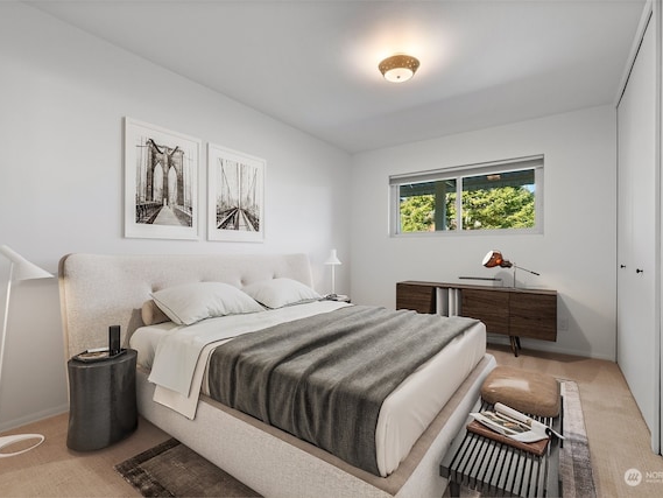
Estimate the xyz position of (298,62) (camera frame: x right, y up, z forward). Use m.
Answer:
(-0.26, 1.50, 2.59)

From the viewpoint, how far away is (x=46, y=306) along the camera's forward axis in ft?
7.05

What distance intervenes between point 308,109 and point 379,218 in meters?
1.94

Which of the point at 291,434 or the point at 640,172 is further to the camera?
the point at 640,172

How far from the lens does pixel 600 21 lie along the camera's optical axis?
2.05 m

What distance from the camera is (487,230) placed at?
12.9 feet

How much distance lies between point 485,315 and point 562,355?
0.90 metres

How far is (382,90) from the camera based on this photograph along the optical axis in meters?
3.00

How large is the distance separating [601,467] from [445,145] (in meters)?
3.56

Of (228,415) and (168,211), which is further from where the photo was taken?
(168,211)

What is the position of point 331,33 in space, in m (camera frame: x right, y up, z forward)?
(0.00, 1.48, 2.21)

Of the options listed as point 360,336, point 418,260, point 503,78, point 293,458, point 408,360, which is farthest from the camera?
point 418,260

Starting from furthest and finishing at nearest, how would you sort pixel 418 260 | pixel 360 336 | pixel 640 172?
pixel 418 260
pixel 640 172
pixel 360 336

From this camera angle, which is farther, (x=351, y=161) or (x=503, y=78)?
(x=351, y=161)

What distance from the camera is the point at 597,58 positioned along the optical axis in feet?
8.05

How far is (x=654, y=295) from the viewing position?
1804 millimetres

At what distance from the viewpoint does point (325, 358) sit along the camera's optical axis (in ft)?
4.98

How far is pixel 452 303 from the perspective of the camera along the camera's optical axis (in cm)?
372

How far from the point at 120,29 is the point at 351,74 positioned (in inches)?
66.8

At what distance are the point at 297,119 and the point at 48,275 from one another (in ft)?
9.20

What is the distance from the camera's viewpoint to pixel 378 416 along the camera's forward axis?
112cm

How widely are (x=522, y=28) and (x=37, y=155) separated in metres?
3.26

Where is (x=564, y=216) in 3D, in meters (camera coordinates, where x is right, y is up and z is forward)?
(2.55, 0.36, 3.46)
